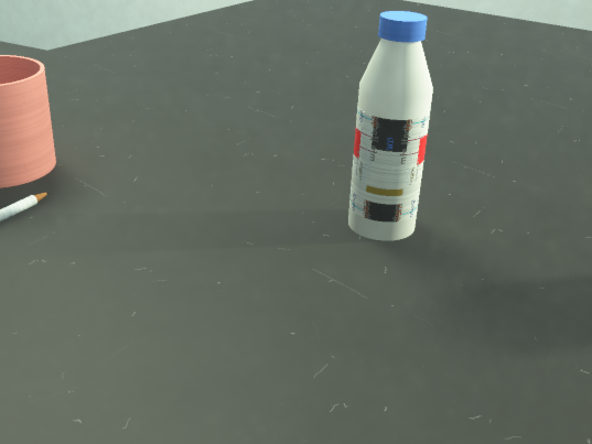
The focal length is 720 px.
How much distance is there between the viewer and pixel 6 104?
0.531 metres

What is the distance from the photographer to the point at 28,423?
341 millimetres

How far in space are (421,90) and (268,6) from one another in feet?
2.558

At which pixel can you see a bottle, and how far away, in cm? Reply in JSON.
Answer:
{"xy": [391, 131], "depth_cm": 46.9}

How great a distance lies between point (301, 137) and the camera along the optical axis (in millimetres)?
675

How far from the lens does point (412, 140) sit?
47.5 cm

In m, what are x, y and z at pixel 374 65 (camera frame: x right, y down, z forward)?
(0.051, -0.101, 0.465)

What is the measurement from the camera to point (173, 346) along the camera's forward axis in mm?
396

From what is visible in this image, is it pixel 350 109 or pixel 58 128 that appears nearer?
pixel 58 128

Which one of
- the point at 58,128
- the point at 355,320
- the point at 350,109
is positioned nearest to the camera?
the point at 355,320

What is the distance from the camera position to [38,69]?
579 millimetres

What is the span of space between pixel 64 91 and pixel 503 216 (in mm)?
475

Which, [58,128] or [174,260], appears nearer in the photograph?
[174,260]

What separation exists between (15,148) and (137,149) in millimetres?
113

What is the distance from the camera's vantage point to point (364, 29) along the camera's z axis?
3.495ft

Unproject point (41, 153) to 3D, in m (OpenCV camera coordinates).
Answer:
(-0.202, -0.054, 0.570)

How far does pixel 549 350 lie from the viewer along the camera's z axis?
405 mm

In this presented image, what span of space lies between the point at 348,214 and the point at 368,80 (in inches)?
4.12
